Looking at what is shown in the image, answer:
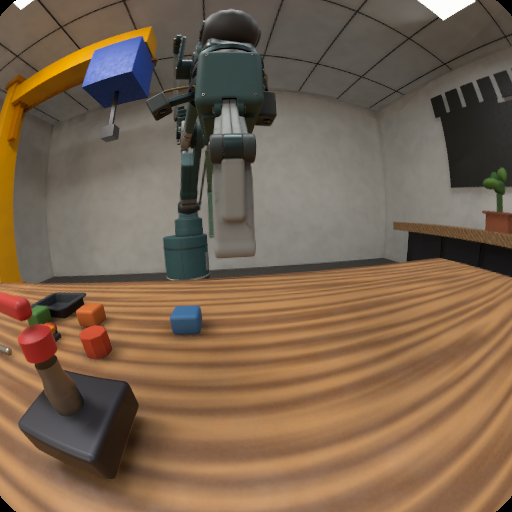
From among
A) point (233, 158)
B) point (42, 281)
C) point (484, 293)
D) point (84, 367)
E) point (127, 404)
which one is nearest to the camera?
point (233, 158)

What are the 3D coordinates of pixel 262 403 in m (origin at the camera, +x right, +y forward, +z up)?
(0.008, 0.222, -0.186)

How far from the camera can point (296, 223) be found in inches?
171.02

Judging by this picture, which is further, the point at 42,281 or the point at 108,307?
the point at 42,281

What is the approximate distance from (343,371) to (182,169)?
972 millimetres

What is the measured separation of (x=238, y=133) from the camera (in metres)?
0.12

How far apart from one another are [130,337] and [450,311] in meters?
0.77

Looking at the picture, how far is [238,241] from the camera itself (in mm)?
137

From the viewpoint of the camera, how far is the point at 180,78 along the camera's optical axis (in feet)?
0.84

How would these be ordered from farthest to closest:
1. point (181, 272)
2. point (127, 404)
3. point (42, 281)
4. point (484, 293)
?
1. point (42, 281)
2. point (181, 272)
3. point (484, 293)
4. point (127, 404)

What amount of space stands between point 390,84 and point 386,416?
17.514 ft

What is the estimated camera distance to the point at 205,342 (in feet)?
1.21

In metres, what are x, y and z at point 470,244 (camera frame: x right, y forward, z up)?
(2.514, 1.563, 0.135)

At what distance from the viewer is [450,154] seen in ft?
7.66

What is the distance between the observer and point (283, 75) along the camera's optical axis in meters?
3.14

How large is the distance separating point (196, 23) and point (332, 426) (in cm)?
387.8

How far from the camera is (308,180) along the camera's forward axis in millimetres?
4219

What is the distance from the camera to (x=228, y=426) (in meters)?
0.18

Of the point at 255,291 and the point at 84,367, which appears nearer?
the point at 84,367

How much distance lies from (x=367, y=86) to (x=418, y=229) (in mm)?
3426

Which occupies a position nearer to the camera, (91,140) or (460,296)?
(460,296)

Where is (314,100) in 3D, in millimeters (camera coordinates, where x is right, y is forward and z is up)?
(1369, 3892, 3640)

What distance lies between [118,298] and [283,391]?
1.897 feet
